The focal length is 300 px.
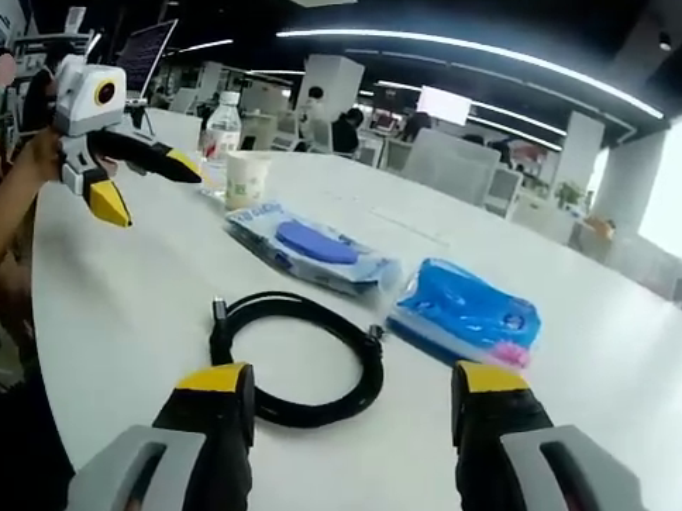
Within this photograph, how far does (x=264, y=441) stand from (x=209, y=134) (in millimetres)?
442

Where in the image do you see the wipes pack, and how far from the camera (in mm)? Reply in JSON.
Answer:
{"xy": [309, 247], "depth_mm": 342}

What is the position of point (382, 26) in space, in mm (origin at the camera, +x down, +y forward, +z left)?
(-3416, 3484, -602)

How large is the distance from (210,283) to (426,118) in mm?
2720

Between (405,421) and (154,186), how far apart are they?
0.515m

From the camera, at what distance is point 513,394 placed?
7.7 centimetres

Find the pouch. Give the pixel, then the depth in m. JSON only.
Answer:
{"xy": [465, 310], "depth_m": 0.254}

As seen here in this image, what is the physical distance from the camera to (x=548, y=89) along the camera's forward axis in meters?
3.635

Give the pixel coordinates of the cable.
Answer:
(292, 354)

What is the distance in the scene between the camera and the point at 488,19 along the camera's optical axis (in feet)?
7.955

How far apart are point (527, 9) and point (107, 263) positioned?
3781 mm

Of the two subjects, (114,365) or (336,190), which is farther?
(336,190)

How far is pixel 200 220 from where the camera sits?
1.236 feet

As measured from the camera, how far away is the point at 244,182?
1.334ft

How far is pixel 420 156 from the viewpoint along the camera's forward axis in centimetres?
145.3

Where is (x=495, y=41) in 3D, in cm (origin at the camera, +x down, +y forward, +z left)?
(-286.9, 288.4, -208.8)

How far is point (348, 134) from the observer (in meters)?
3.205

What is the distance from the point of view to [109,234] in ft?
0.910

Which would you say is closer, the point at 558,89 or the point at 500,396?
the point at 500,396

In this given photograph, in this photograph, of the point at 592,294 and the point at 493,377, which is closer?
the point at 493,377
